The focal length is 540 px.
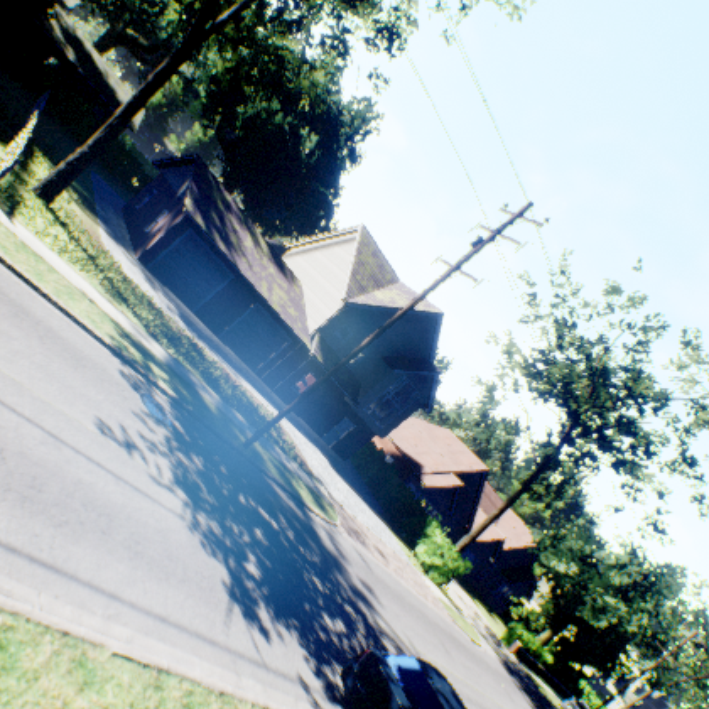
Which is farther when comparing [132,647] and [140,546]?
[140,546]

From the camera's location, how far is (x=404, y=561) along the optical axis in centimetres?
2914

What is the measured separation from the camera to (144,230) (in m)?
27.9

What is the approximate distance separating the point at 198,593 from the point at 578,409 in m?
27.3

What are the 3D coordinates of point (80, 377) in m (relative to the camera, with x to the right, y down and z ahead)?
(-5.71, 0.48, 10.70)

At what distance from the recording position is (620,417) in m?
30.4

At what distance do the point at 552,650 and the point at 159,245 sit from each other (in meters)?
51.9

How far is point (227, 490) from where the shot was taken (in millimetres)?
13425

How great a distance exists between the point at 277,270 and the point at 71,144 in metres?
17.8

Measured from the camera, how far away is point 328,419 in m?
35.8

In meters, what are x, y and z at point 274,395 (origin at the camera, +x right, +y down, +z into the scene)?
(-4.93, 2.51, 32.12)

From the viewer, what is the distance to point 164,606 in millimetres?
7660

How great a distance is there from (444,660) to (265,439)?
1074cm

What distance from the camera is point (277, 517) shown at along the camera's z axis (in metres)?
15.5

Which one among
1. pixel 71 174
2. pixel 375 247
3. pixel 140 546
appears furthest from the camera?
pixel 375 247

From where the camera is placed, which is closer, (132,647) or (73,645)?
(73,645)

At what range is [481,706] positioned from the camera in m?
20.4

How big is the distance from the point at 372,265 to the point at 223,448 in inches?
879

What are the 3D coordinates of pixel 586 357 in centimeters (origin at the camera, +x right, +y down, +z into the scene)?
(1246, 18, 3079)

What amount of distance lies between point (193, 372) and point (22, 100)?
24417mm

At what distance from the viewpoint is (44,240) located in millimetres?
15255

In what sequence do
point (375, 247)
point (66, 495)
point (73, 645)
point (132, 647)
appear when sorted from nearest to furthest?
point (73, 645)
point (132, 647)
point (66, 495)
point (375, 247)

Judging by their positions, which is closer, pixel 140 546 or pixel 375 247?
pixel 140 546
